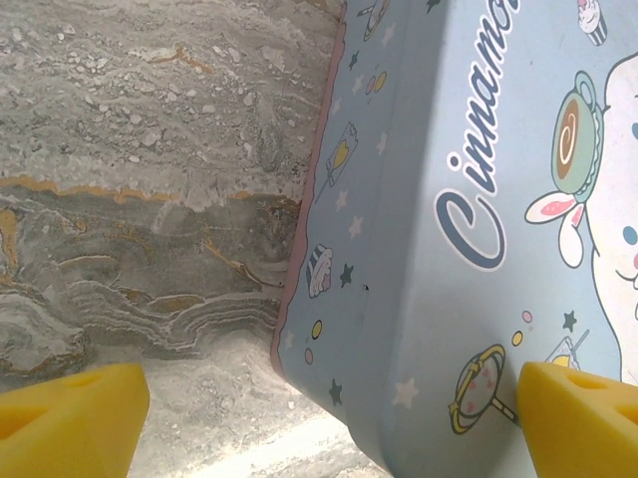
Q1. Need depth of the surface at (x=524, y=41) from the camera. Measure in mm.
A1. About 101 mm.

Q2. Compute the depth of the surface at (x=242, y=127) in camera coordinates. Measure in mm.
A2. About 144 mm.

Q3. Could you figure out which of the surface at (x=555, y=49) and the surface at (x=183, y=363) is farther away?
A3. The surface at (x=183, y=363).

